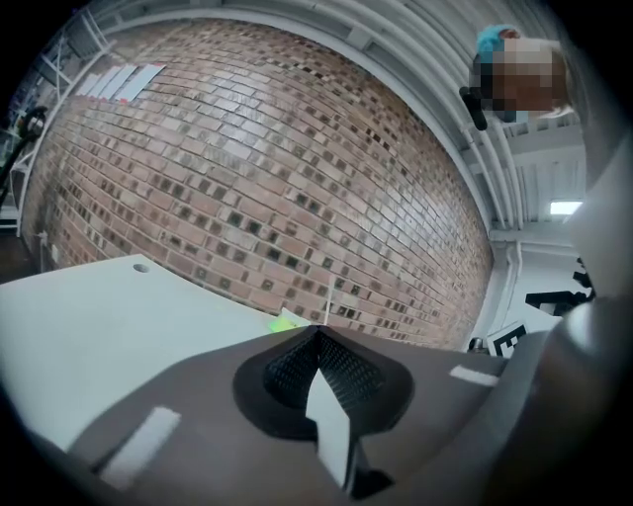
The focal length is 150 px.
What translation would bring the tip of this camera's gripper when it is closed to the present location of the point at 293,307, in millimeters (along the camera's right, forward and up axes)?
(-100, 489, -181)

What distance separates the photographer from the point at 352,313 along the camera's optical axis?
69.6 cm

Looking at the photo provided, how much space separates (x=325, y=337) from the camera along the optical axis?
3.69 inches

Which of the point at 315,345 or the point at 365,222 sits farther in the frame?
the point at 365,222

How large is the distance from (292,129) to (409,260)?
909mm

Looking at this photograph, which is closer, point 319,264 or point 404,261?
point 319,264

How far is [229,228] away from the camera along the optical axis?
497 mm

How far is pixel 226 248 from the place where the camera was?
0.499m

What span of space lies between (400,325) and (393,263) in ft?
1.459

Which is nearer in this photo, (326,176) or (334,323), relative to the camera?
(326,176)

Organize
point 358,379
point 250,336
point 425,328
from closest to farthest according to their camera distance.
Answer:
point 358,379, point 250,336, point 425,328

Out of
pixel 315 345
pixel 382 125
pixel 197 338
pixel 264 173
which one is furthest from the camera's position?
pixel 382 125

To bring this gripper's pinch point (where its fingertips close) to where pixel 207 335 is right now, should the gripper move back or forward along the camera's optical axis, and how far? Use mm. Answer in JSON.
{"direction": "forward", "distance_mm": 175}

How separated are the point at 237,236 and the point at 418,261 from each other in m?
0.991

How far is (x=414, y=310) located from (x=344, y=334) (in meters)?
1.072

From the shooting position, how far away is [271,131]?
1.639ft

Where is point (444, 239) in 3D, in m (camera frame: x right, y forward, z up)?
(0.978, 0.918, 0.094)

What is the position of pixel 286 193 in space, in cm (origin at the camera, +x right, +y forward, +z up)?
(-11.1, 54.7, 22.8)

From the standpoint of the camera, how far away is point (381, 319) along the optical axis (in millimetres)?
766

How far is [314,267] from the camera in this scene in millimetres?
611

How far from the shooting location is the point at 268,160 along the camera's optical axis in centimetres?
51.2

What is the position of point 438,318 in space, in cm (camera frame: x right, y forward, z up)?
(107.4, 101.5, -58.2)

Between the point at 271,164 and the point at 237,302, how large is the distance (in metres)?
0.554

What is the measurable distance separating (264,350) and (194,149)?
0.719 meters

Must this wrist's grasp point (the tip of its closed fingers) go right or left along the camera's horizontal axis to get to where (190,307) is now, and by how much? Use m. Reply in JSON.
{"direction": "left", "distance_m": 0.361}

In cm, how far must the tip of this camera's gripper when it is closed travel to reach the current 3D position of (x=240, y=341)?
35.3

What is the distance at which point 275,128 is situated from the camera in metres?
0.503
